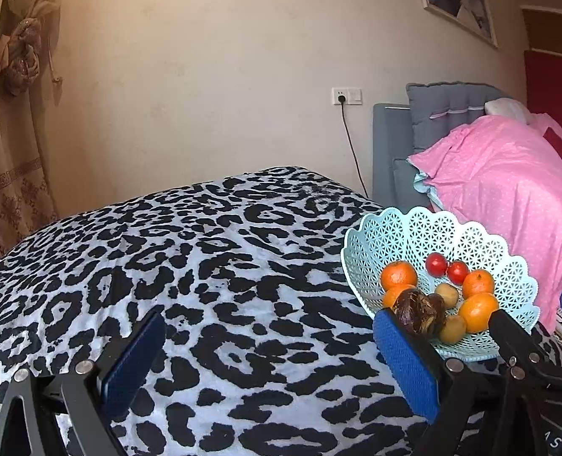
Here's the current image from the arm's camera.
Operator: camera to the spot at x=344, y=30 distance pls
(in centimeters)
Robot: The estimated depth of the spot at x=344, y=30 from the camera is 102.5 centimeters.
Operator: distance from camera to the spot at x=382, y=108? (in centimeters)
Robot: The spot at x=382, y=108 lies at roughly 118.6 centimeters from the camera.
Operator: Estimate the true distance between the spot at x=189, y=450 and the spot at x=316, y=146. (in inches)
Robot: The distance from the spot at x=189, y=450 to the spot at x=316, y=146 is 50.2 inches.
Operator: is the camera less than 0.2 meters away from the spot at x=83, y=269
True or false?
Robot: False.
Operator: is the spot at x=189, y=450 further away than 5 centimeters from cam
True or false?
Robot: True.
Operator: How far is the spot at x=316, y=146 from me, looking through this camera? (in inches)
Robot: From the lens, the spot at x=316, y=146 is about 48.8 inches away.
